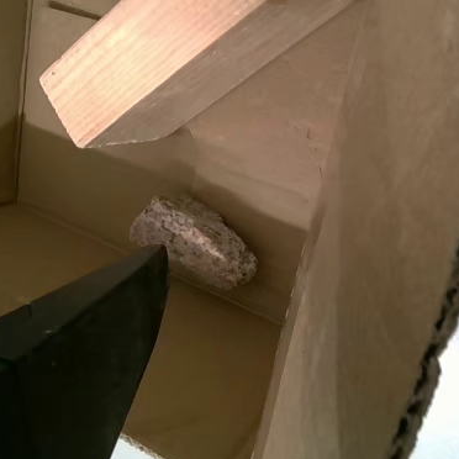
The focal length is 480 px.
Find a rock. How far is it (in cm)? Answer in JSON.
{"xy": [205, 248], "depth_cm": 22.7}
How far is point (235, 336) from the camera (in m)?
0.230
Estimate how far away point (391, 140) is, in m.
0.069
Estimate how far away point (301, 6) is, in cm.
18.3
